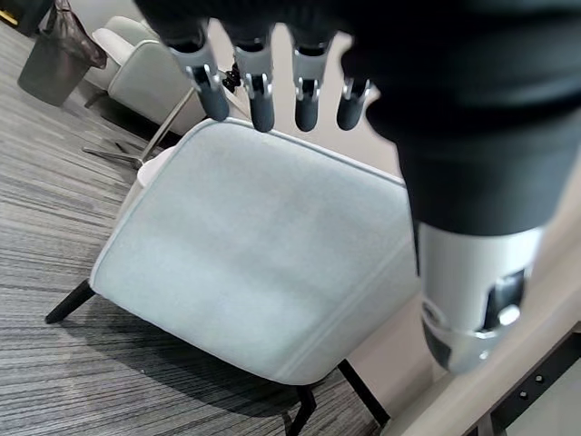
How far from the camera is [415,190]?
68 mm

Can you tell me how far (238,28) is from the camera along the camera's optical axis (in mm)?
85

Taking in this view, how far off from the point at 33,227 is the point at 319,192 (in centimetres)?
70.9

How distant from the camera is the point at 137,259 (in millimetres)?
451

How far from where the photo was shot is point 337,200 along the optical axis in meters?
0.434

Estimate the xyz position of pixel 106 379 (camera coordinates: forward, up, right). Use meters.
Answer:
(0.525, -0.269, -0.350)

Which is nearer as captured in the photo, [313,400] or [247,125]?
[247,125]

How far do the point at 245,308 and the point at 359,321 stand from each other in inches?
8.57

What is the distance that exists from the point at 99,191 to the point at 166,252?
676mm

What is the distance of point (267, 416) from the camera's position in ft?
2.255

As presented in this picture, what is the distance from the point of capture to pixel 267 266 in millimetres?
466

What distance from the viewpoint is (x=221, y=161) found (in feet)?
1.348

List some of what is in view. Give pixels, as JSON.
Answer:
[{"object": "dark bin", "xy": [54, 54]}, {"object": "pale grey upholstered chair", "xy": [255, 264]}]

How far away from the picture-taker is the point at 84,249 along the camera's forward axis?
28.67 inches

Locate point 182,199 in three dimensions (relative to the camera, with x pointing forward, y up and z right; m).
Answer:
(0.425, 0.053, -0.171)

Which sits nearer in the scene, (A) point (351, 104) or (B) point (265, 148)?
(A) point (351, 104)

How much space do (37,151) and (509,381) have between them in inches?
51.64

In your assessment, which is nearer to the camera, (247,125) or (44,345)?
(247,125)
